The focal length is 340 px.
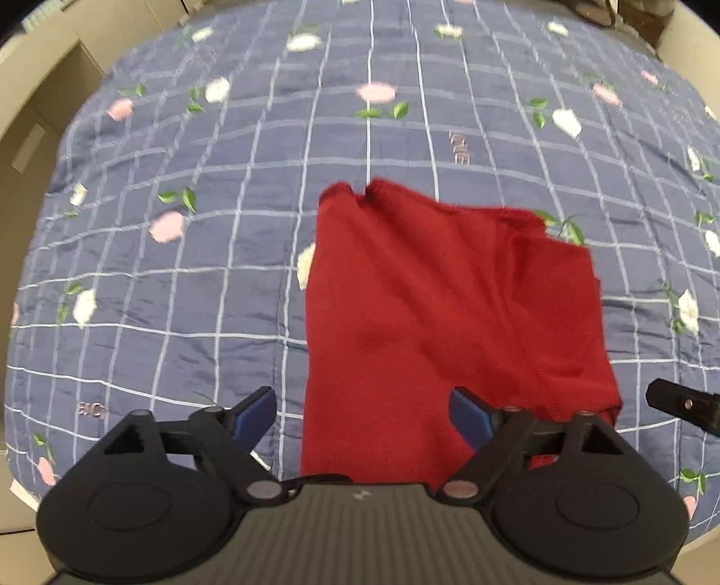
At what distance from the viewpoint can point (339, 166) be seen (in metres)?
0.333

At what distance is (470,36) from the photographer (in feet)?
1.259

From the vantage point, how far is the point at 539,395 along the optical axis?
0.200m

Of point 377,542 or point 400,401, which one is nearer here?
point 377,542

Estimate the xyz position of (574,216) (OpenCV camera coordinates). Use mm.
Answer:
(225, -101, 293)

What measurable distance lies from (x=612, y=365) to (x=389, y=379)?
21.7 centimetres

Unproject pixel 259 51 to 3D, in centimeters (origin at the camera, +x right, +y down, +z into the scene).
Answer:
(-16.9, -42.4, 40.4)

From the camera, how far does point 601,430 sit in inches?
2.99

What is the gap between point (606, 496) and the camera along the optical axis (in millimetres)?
47

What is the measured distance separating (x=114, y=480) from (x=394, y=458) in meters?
0.203

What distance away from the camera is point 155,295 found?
1.007 ft

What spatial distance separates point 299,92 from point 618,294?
45.5 centimetres

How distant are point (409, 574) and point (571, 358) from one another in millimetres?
227

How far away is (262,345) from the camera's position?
0.281 m

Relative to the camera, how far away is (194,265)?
12.29 inches

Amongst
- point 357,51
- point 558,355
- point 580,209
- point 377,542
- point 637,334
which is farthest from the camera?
point 357,51

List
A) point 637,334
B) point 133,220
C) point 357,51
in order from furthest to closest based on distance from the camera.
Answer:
point 357,51 → point 133,220 → point 637,334

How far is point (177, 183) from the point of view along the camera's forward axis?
34.9 centimetres

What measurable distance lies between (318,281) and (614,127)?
47.6 centimetres

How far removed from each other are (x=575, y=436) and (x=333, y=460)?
183 millimetres

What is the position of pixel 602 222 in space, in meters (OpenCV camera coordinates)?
(0.264, -0.097, 0.289)

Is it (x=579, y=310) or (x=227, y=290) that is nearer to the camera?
(x=579, y=310)

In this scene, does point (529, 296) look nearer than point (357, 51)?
Yes
